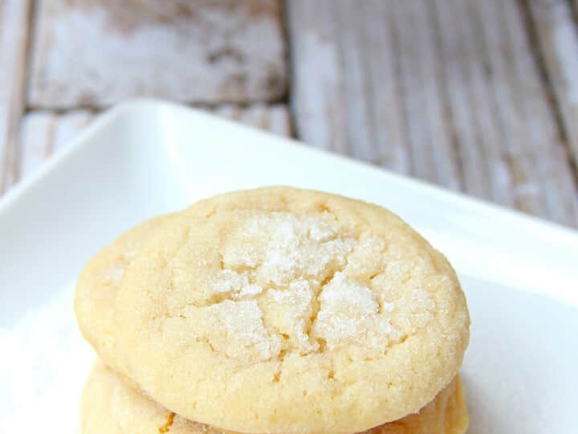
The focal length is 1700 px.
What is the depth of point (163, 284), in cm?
36.5
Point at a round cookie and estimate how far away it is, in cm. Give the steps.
Position in the image: (291, 315)
Endpoints: (115, 309), (467, 321)
Size in the image = sqrt((467 - 115)**2 + (321 - 309)**2) = 352 px
True size ~ 7.4 cm
Distance from the camera = focal length * true size / size in the image = 1700 * 7.4 / 352 = 35.7 cm
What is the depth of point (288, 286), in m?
0.363
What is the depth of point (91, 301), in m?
0.381
